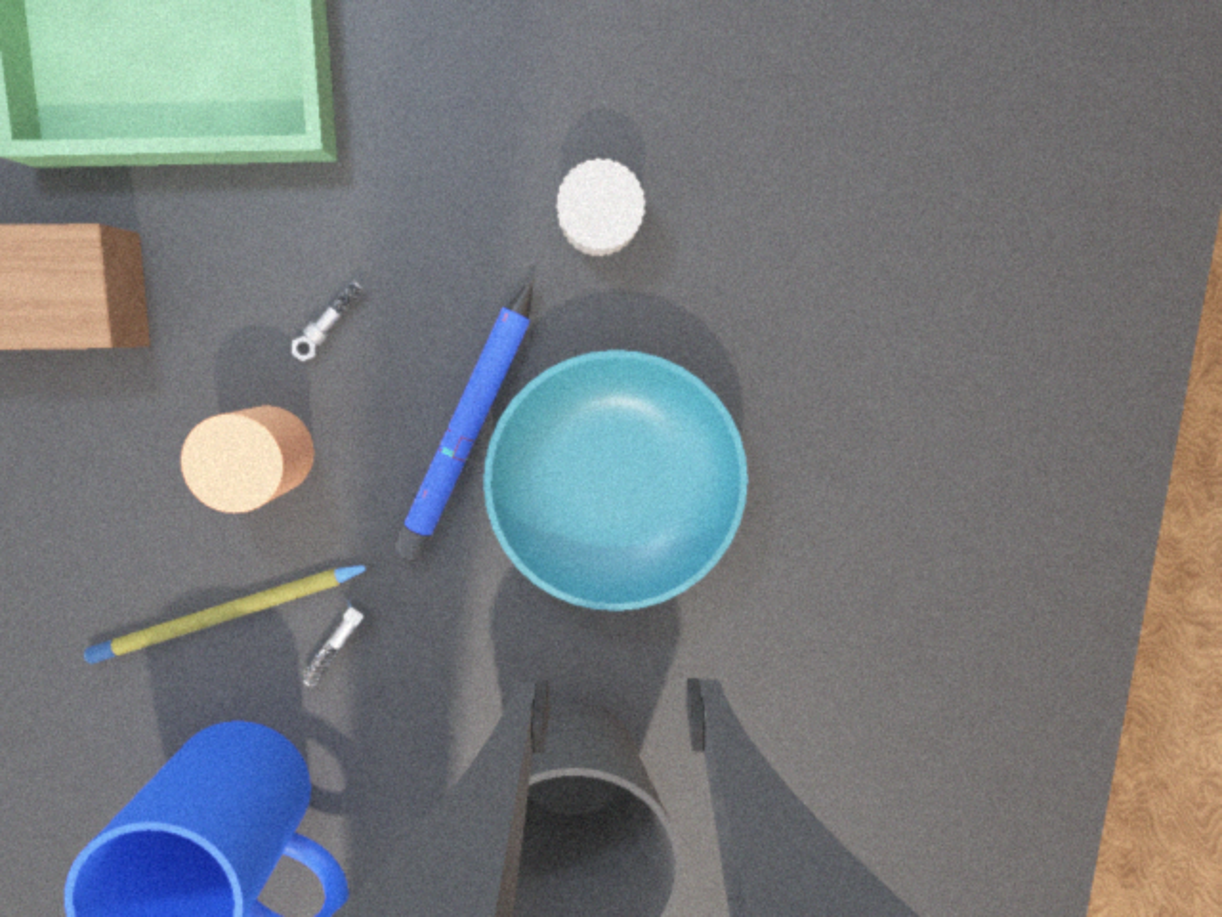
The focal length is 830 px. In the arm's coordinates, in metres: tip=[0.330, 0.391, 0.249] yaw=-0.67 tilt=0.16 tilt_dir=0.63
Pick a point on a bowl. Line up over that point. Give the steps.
Bowl: pixel (615, 480)
Spot straight below the gripper: (594, 489)
Error right in the picture ≈ 0.010 m
Error up in the picture ≈ 0.004 m
Picture right, in the arm's axes = (cos(yaw), sin(yaw)) = (cos(-0.67), sin(-0.67)) = (0.784, -0.621)
Picture up, in the arm's axes = (-sin(yaw), cos(yaw)) = (0.621, 0.784)
Move = error right × picture right + error up × picture up = 0.010 × (0.784, -0.621) + 0.004 × (0.621, 0.784) = (0.010, -0.003) m
Goal = tip + move = (0.330, 0.391) + (0.010, -0.003) = (0.340, 0.388) m
Length of the move = √(0.010² + (-0.003)²) = 0.010 m
Lined up already (within 0.02 m)? 0.010 < 0.02, so yes
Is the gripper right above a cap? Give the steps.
Cap: pixel (600, 207)
Spot straight below the gripper: (594, 489)
Error right in the picture ≈ 0.004 m
Error up in the picture ≈ 0.123 m
Picture right, in the arm's axes = (cos(yaw), sin(yaw)) = (cos(-0.67), sin(-0.67)) = (0.784, -0.621)
Picture up, in the arm's axes = (-sin(yaw), cos(yaw)) = (0.621, 0.784)
Move = error right × picture right + error up × picture up = 0.004 × (0.784, -0.621) + 0.123 × (0.621, 0.784) = (0.080, 0.094) m
Goal = tip + move = (0.330, 0.391) + (0.080, 0.094) = (0.410, 0.485) m
Length of the move = √(0.080² + 0.094²) = 0.123 m
Lined up (within 0.02 m)? 0.123 ≥ 0.02, so no
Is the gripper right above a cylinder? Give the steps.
Cylinder: pixel (247, 457)
Spot straight below the gripper: (594, 489)
Error right in the picture ≈ -0.142 m
Error up in the picture ≈ 0.024 m
Picture right, in the arm's axes = (cos(yaw), sin(yaw)) = (cos(-0.67), sin(-0.67)) = (0.784, -0.621)
Picture up, in the arm's axes = (-sin(yaw), cos(yaw)) = (0.621, 0.784)
Move = error right × picture right + error up × picture up = -0.142 × (0.784, -0.621) + 0.024 × (0.621, 0.784) = (-0.096, 0.107) m
Goal = tip + move = (0.330, 0.391) + (-0.096, 0.107) = (0.234, 0.498) m
Length of the move = √((-0.096)² + 0.107²) = 0.144 m
Lined up (within 0.02 m)? 0.144 ≥ 0.02, so no
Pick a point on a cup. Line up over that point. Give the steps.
Cup: pixel (594, 826)
Spot straight below the gripper: (594, 489)
Error right in the picture ≈ -0.002 m
Error up in the picture ≈ -0.163 m
Picture right, in the arm's axes = (cos(yaw), sin(yaw)) = (cos(-0.67), sin(-0.67)) = (0.784, -0.621)
Picture up, in the arm's axes = (-sin(yaw), cos(yaw)) = (0.621, 0.784)
Move = error right × picture right + error up × picture up = -0.002 × (0.784, -0.621) + (-0.163) × (0.621, 0.784) = (-0.103, -0.127) m
Goal = tip + move = (0.330, 0.391) + (-0.103, -0.127) = (0.227, 0.264) m
Length of the move = √((-0.103)² + (-0.127)²) = 0.164 m
Lined up already (within 0.02 m)? 0.164 ≥ 0.02, so no
